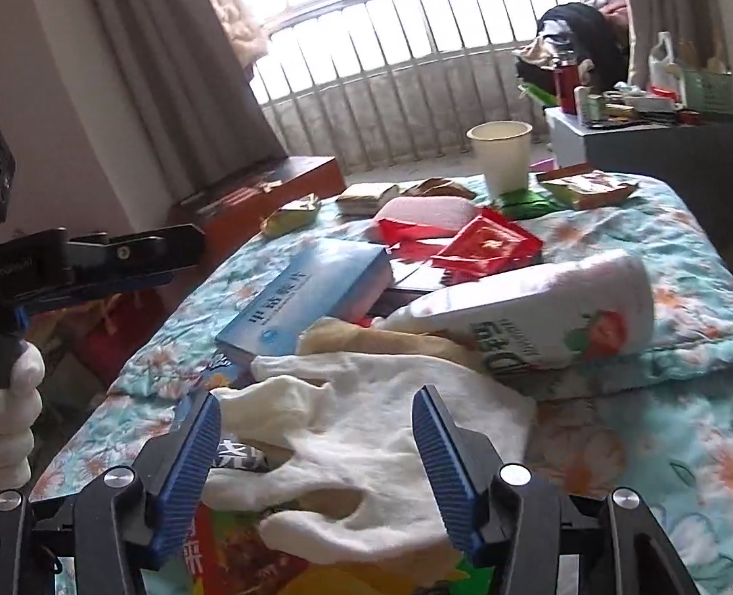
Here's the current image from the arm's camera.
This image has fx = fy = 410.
| point (466, 171) depth value | 2.01 m |
| point (420, 86) depth from viewpoint | 2.11 m |
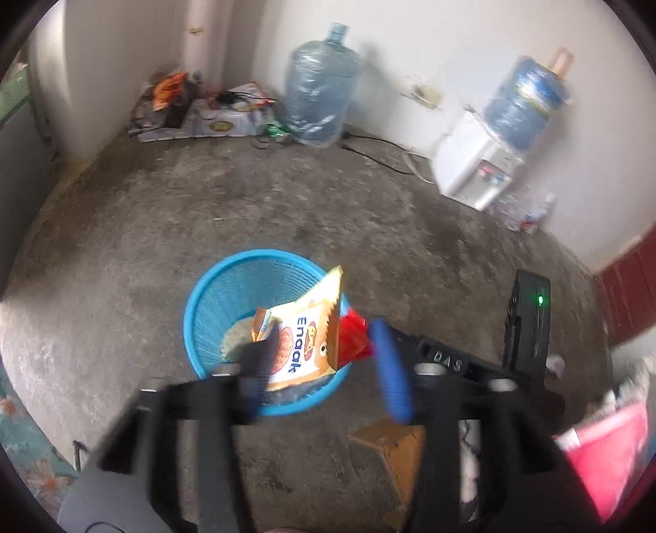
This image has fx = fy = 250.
| point (283, 437) depth value | 0.43 m |
| point (436, 55) depth from viewpoint | 0.69 m |
